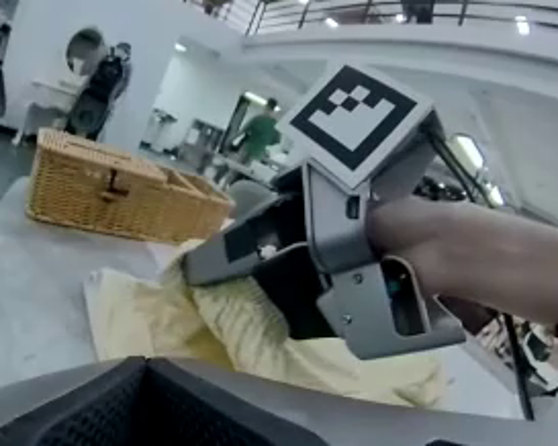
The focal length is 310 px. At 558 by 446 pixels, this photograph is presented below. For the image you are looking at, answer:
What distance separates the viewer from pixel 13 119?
244.6 cm

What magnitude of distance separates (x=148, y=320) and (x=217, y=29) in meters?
6.191

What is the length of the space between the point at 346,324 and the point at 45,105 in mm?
3527

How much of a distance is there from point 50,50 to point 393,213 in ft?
12.589

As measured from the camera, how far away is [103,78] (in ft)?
8.266

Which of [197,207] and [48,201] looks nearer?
[48,201]

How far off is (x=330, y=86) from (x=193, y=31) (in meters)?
5.946

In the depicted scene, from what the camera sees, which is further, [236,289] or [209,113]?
[209,113]

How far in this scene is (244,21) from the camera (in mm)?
5456

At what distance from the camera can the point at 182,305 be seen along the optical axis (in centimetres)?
23.1

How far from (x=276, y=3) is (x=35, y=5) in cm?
445.2

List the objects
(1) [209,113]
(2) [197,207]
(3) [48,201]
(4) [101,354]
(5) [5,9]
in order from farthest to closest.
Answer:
(1) [209,113], (5) [5,9], (2) [197,207], (3) [48,201], (4) [101,354]

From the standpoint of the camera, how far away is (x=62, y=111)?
261.8 cm

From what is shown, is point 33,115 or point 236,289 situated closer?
point 236,289

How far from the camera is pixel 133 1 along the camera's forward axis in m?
2.908

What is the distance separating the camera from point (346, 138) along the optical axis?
0.173 meters

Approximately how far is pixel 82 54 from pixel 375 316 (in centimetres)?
390.9

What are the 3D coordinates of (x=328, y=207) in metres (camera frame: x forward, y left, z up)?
(0.170, -0.025, 0.008)

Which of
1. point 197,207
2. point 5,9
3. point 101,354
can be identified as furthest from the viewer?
point 5,9

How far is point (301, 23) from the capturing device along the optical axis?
479.1cm

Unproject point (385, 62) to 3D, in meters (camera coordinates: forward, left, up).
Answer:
(3.494, -1.307, 1.752)

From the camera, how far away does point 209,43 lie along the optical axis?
519.4 cm

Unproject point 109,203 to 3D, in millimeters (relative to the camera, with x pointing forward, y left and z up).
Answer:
(354, 213, 24)
